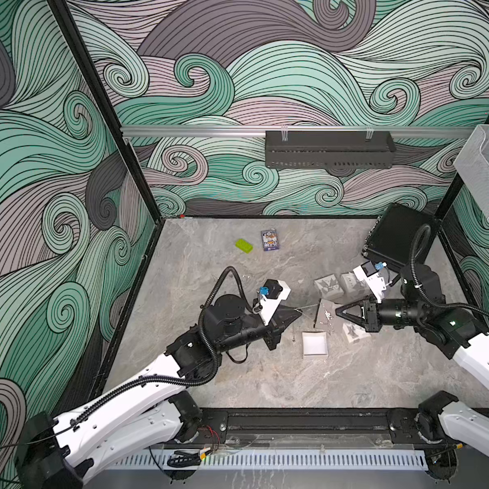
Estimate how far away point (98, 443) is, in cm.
43.5
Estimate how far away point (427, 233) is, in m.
0.638
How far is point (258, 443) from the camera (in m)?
0.737
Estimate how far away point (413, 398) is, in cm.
80.0
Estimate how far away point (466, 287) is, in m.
1.079
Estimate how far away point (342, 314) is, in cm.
68.4
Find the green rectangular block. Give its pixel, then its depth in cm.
(241, 243), 112.2 cm
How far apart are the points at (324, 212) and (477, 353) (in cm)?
86.1
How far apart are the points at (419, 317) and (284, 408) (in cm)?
45.0
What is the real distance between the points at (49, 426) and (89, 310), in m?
0.498
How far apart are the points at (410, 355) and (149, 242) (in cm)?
104.3
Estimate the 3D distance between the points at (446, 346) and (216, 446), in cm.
57.6
